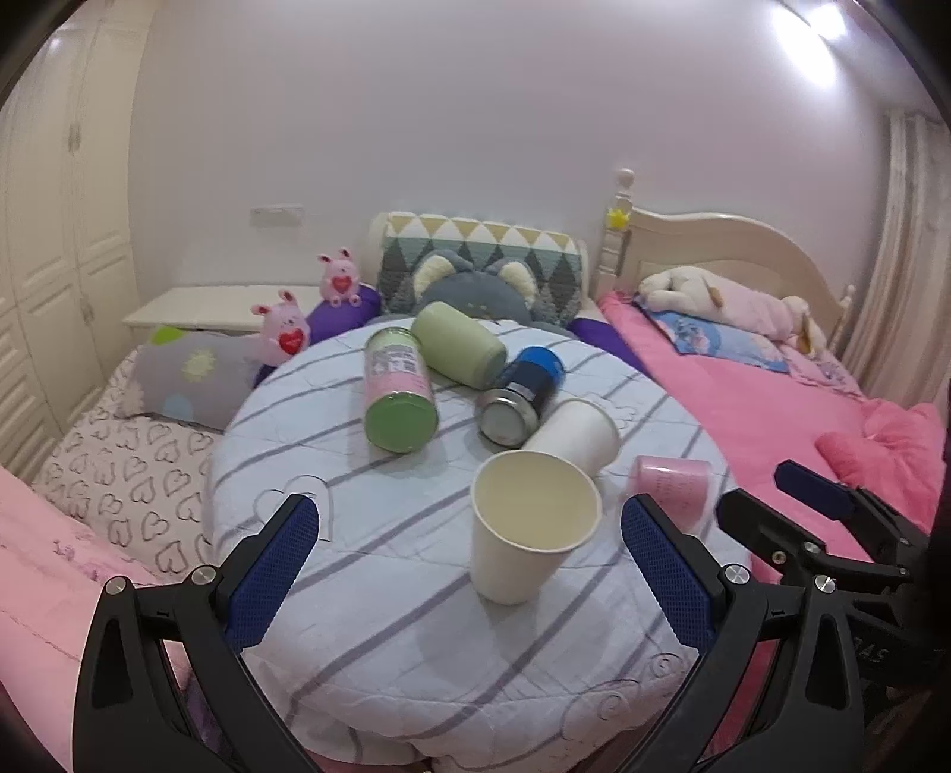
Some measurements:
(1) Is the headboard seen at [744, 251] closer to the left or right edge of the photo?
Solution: Right
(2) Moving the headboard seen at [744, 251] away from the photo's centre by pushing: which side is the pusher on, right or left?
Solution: Left
